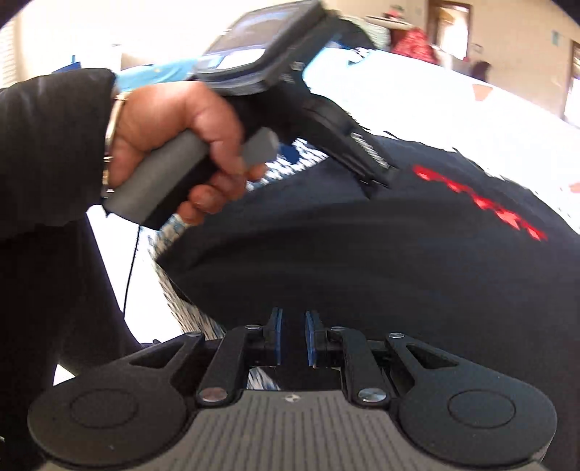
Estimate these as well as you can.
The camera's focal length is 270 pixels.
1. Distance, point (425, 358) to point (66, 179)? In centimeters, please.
18.2 cm
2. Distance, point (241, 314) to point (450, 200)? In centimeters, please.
25.1 cm
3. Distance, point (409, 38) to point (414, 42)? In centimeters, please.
5.0 cm
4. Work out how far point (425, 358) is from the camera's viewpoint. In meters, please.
0.073 m
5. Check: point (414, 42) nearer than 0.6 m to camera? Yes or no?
no
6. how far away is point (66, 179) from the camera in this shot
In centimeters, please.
10.4 cm
